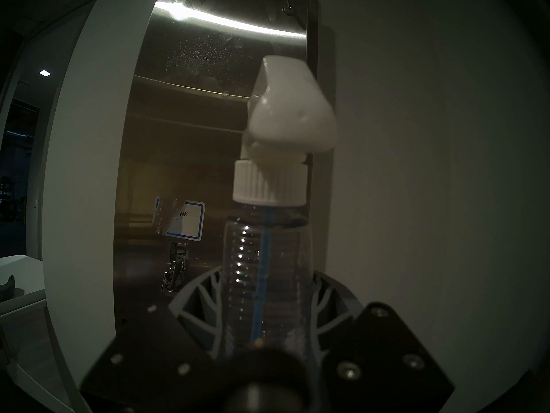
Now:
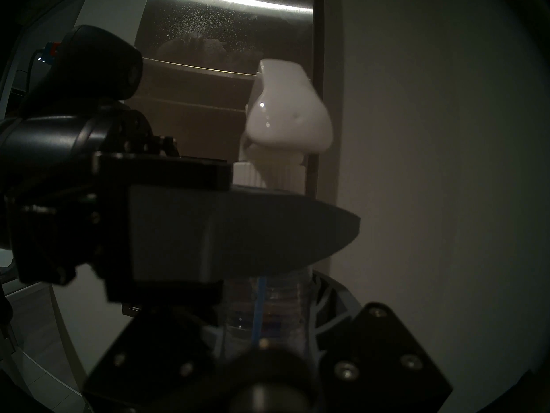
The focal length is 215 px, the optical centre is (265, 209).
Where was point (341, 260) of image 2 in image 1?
hidden
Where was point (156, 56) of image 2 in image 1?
[157, 77]
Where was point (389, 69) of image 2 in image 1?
[380, 92]
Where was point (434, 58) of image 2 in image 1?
[424, 80]
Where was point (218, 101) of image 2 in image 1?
[215, 123]
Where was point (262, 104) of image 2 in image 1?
moved
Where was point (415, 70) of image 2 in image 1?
[405, 92]
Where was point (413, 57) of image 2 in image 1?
[404, 79]
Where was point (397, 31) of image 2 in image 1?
[388, 54]
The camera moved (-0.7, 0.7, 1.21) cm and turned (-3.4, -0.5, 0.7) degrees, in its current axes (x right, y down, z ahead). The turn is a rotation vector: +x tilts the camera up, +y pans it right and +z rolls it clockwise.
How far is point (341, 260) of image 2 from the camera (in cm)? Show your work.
Same point in image 1: hidden, so can't triangulate
Estimated depth ≈ 35.5 cm
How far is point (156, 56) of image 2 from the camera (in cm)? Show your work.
Same point in image 1: (157, 77)
Lens distortion: too large to triangulate
Estimated depth ≈ 31.0 cm
